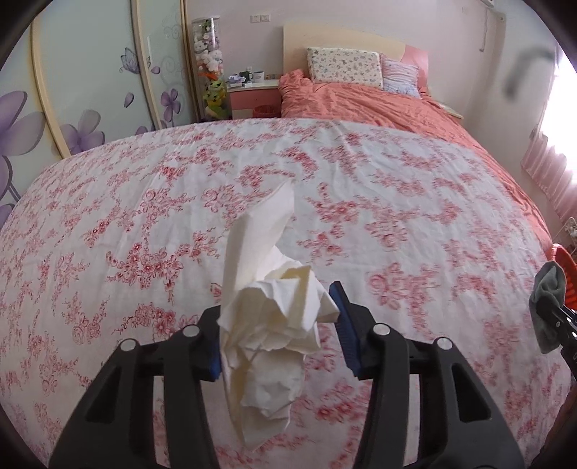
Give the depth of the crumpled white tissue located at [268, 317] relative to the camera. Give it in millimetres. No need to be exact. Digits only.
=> 72
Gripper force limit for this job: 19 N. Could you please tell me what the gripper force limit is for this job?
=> The gripper force limit is 19 N.
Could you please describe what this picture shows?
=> A black gripper is at a crumpled, whitish piece of paper or tissue over a bed with a floral cover, with another bed, a nightstand and decorated wardrobe doors in the background.
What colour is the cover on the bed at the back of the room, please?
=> Salmon or coral orange
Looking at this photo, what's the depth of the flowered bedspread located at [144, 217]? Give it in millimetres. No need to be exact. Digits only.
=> 189
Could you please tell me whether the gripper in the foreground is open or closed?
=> Partly open, around an object
